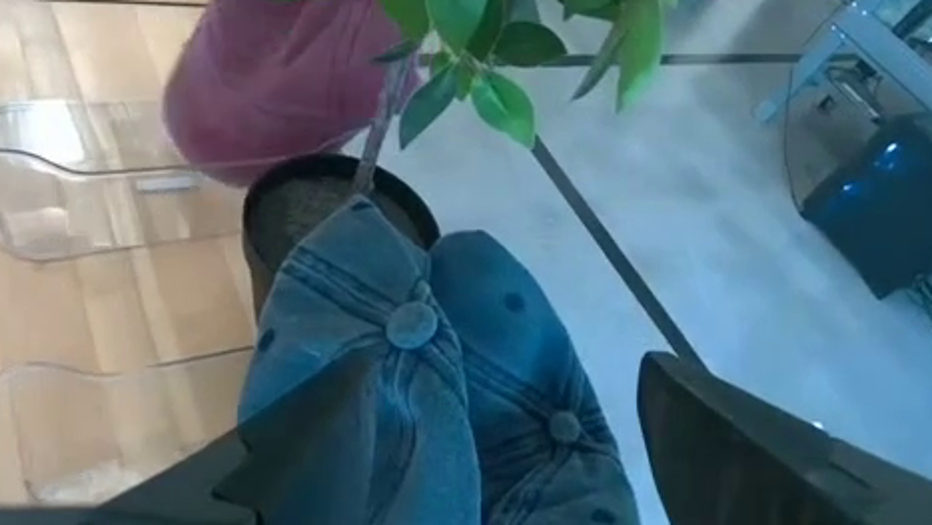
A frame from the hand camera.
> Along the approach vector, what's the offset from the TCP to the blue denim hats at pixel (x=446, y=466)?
6.5cm forward.
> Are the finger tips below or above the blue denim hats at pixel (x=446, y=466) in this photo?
Above.
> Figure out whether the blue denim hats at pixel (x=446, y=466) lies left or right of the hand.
Left!
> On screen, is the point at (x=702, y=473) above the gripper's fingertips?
No.
